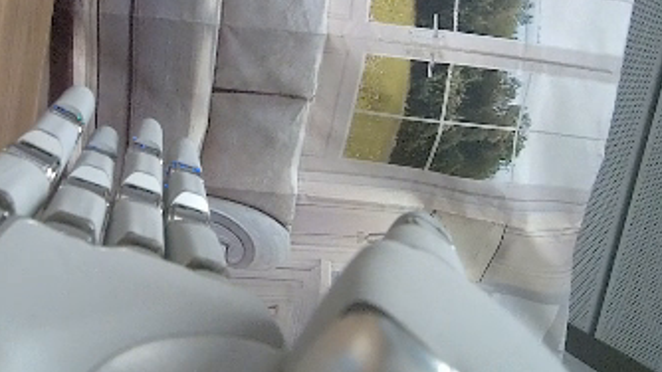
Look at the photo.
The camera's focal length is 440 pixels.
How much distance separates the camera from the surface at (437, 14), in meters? Approx. 0.667 m
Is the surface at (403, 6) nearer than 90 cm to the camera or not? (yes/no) Yes
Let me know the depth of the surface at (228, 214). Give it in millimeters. Approx. 654 mm
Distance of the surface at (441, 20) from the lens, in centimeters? Approx. 67.0 cm
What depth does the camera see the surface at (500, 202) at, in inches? Approx. 30.0 in
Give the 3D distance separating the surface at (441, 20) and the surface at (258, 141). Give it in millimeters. Approx. 303 mm
